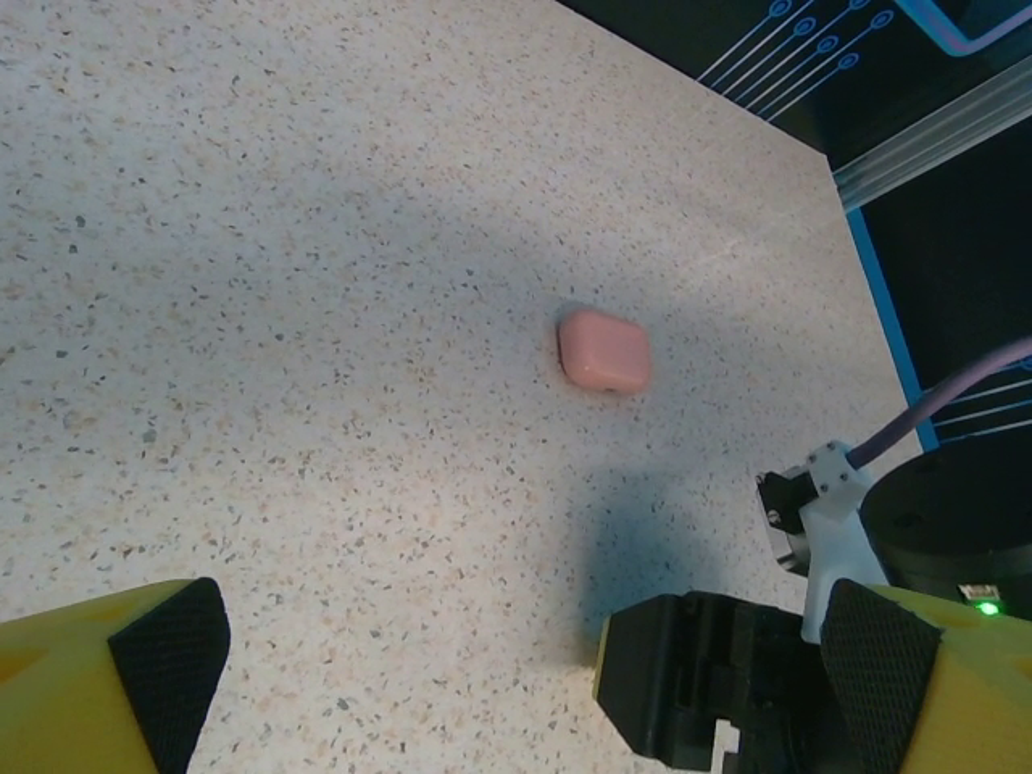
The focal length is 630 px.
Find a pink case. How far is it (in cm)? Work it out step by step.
Location: (603, 349)
Edge pixels: (603, 312), (603, 391)
Span in the image = 391 − 312 = 79 px
Physical span ≈ 4.4 cm
Distance from the camera = focal length × physical span ÷ span in the image = 630 × 4.4 ÷ 79 = 35.1 cm
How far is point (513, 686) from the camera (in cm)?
26.8
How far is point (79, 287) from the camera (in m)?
0.221
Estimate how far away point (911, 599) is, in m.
0.078
